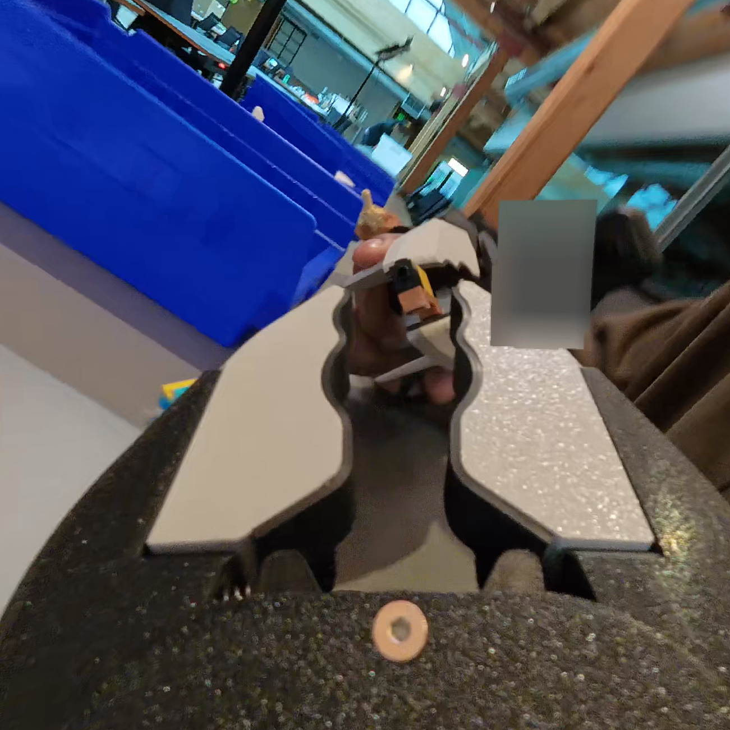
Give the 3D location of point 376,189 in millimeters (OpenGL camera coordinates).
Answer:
(33, 398, -971)

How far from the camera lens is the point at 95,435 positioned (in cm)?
19.4

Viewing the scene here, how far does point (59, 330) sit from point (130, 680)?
215 mm

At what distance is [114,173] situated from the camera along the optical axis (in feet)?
0.812

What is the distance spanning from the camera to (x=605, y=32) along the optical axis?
1457mm

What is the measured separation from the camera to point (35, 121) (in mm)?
242

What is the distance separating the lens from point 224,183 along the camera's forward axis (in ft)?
0.779

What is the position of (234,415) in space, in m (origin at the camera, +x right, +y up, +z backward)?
(-0.023, -0.008, -0.086)

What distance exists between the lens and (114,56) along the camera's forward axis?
39.8cm

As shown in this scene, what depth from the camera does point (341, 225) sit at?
17.01 inches

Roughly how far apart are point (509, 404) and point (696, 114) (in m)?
4.087

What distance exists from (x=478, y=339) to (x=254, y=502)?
5.8 centimetres

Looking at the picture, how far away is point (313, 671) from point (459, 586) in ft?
0.729

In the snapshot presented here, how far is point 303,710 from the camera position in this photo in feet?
0.159

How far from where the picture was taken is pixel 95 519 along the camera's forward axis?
72 millimetres

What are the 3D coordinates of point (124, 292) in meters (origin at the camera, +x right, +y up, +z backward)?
(-0.137, 0.046, -0.274)
